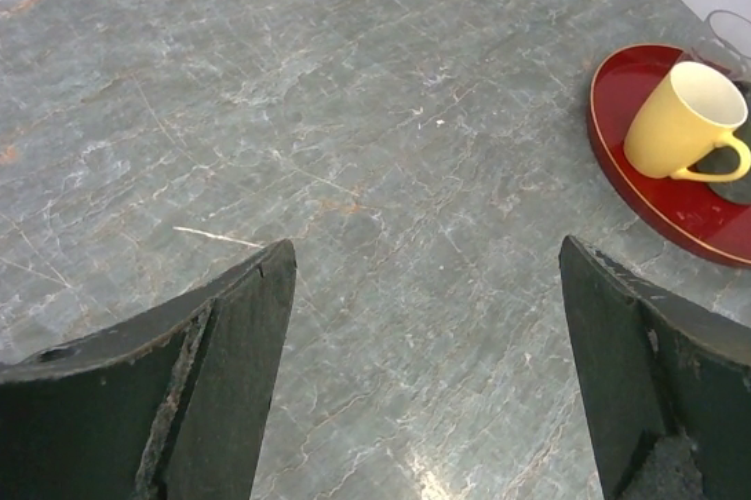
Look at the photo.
Question: How far is the fingertip position from the yellow mug?
A) 8.7 centimeters
B) 14.6 centimeters
C) 24.5 centimeters
D) 41.2 centimeters
Answer: D

